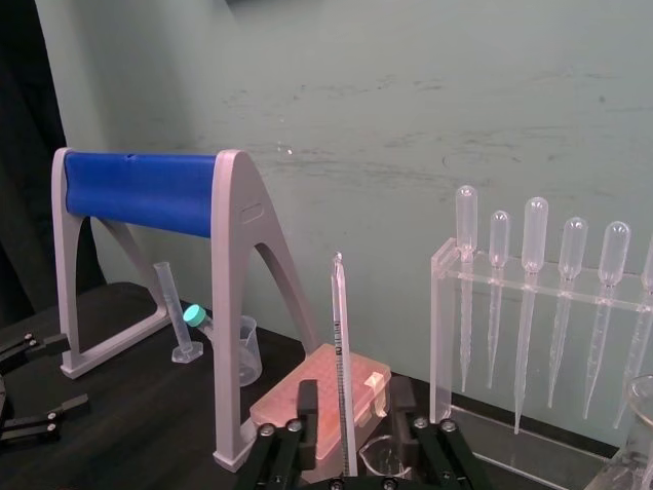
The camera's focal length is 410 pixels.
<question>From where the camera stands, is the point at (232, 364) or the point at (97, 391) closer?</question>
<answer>The point at (232, 364)</answer>
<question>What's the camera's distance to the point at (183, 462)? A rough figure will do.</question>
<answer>0.38 m</answer>
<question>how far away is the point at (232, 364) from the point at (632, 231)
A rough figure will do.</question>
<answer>0.50 m</answer>
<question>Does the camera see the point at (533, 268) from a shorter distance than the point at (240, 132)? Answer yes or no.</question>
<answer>Yes</answer>
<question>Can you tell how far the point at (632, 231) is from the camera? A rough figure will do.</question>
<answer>0.50 m</answer>
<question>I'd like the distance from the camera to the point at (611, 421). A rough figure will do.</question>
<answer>0.59 m</answer>
